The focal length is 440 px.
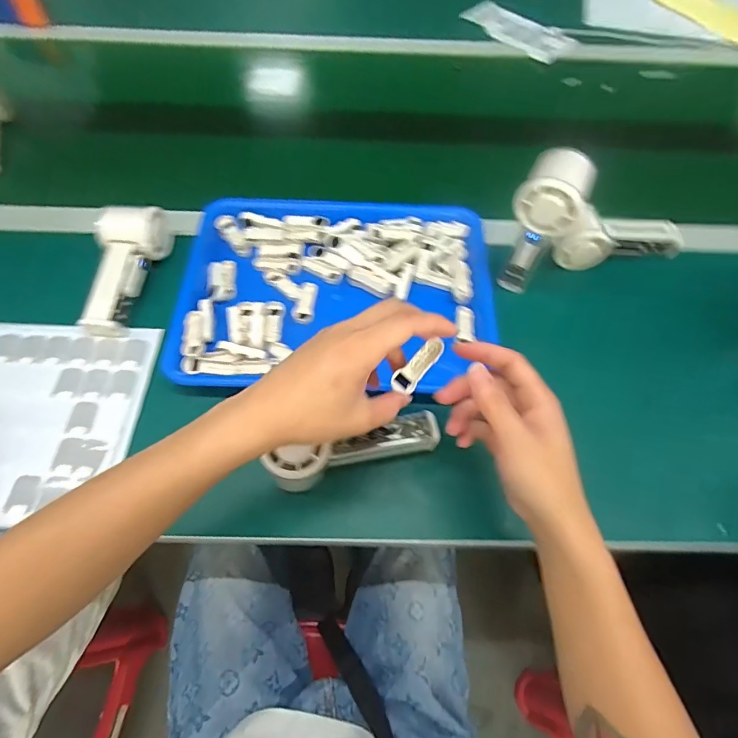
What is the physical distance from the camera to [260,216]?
525mm

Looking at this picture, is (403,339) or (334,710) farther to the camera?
(334,710)

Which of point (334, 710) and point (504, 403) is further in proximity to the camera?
point (334, 710)

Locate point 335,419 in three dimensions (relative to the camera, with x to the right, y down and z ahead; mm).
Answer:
(-21, 32, 275)

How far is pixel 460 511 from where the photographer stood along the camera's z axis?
44.1 centimetres

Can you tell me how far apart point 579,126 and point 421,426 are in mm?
590

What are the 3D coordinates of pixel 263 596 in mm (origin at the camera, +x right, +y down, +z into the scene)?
(-124, 268, 516)

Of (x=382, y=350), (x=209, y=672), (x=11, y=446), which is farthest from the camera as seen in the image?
(x=209, y=672)

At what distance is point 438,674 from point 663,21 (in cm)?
115.7

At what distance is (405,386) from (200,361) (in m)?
0.22

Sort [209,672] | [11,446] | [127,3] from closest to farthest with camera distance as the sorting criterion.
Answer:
[11,446], [209,672], [127,3]

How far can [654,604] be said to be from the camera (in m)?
0.54

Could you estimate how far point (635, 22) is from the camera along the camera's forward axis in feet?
2.75

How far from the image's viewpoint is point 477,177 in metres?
0.75

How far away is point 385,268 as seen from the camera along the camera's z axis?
499 mm

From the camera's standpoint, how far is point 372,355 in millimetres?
276

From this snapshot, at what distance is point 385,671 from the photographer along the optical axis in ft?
1.53

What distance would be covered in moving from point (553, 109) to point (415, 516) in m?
0.67

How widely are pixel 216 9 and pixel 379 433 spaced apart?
1026 millimetres

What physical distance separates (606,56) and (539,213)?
0.58 m

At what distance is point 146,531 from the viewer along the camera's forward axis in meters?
0.26

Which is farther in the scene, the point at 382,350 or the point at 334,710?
the point at 334,710

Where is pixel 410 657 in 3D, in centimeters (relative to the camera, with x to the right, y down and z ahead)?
(4.3, 30.1, 45.7)
